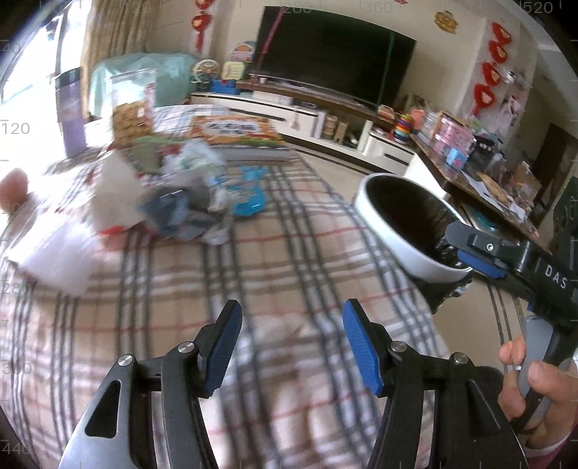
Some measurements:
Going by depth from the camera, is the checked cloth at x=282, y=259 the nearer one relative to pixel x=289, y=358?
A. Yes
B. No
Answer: B
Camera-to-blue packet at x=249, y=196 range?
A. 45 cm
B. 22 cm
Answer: B
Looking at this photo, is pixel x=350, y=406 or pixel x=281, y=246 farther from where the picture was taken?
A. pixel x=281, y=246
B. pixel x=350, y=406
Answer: A
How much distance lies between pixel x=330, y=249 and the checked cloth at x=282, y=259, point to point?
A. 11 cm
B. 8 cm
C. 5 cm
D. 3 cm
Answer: C
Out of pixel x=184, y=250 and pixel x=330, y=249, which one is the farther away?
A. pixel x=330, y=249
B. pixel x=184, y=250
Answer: A
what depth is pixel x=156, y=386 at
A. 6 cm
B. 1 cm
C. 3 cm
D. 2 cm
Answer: A
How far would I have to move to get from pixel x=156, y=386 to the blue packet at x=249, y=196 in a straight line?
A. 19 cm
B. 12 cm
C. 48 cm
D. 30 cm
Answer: A
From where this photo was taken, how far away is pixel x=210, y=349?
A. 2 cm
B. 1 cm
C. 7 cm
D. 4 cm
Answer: C
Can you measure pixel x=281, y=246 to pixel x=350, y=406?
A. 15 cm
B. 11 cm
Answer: A
